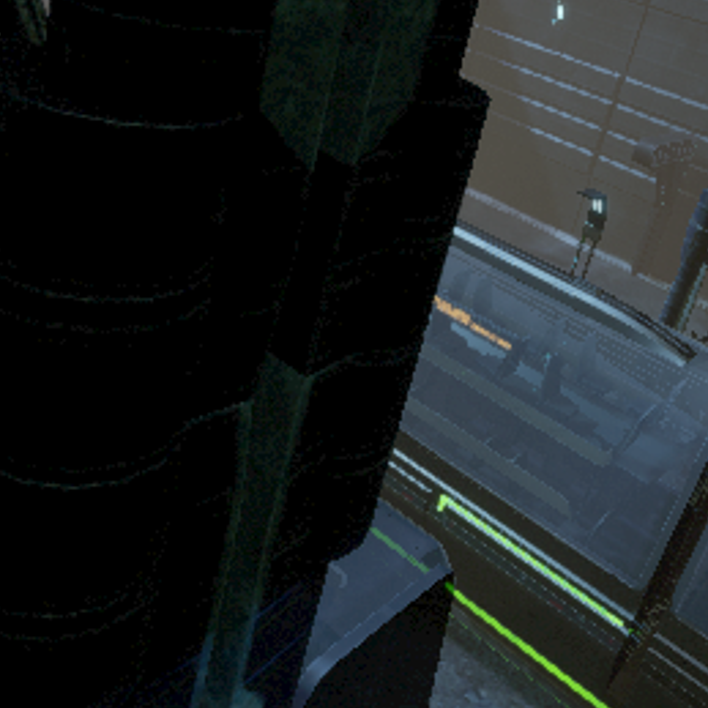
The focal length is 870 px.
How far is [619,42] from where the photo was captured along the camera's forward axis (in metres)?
27.4

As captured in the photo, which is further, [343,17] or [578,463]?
[578,463]

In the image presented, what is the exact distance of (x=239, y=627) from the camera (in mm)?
2380

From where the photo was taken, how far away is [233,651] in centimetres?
242

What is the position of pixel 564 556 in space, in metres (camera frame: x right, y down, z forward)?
(3.07, 2.83, 12.81)

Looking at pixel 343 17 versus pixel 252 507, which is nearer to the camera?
pixel 343 17

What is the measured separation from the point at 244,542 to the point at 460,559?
1243 cm

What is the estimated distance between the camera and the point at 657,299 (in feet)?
88.9

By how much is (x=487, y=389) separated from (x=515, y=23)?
68.9ft

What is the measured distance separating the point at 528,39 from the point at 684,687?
78.0 ft

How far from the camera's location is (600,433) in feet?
41.1

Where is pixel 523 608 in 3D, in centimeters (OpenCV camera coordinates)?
(262, 375, 1366)

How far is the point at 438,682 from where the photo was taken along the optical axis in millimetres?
14493

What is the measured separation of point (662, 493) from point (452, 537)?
11.6ft

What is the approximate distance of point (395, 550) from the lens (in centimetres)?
1647

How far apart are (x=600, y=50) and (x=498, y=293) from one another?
32.7 ft

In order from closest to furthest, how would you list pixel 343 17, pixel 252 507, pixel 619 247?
pixel 343 17, pixel 252 507, pixel 619 247

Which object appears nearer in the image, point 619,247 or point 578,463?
point 578,463

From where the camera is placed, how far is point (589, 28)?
28.0 m

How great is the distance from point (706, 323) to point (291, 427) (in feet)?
87.3

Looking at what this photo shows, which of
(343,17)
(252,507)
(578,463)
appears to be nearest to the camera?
(343,17)

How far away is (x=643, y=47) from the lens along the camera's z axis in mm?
26958

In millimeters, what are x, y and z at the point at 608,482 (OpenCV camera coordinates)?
(4374, 2125, 14964)
